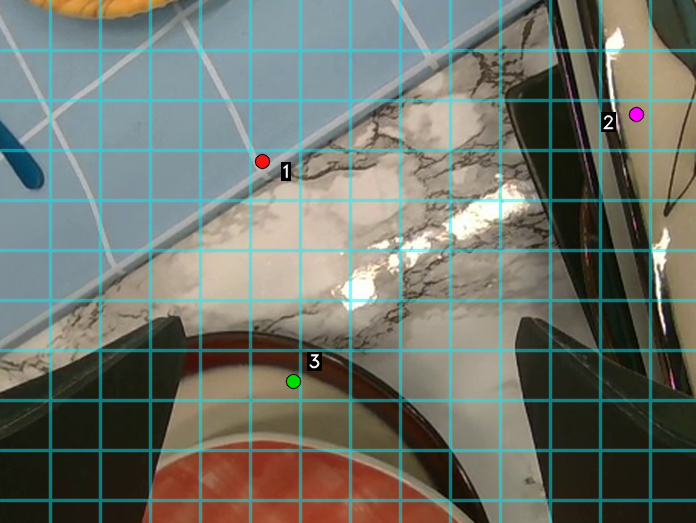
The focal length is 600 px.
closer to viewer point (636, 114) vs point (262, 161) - Point (636, 114)
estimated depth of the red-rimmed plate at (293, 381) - 25 cm
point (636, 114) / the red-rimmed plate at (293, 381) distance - 16 cm
